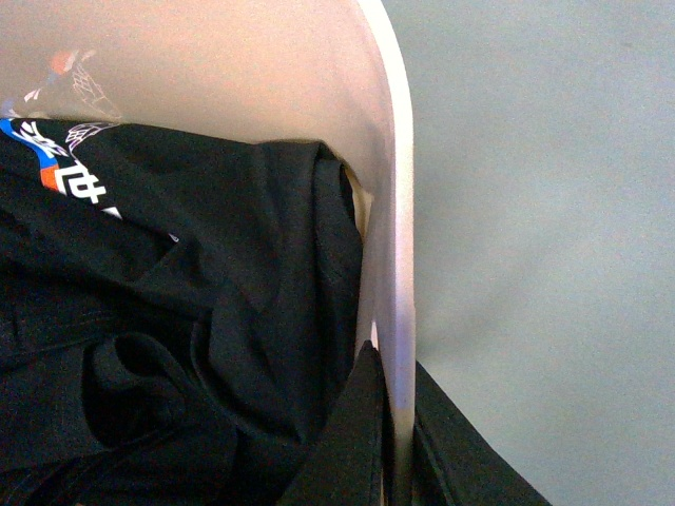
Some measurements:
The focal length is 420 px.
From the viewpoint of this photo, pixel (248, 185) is 203 millimetres away.
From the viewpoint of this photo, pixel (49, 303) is 220 millimetres away.
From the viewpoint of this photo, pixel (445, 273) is 359 millimetres away.
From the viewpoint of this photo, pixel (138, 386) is 208 millimetres away.
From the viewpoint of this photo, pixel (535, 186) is 362 millimetres away.
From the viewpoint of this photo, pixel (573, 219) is 356 millimetres away.
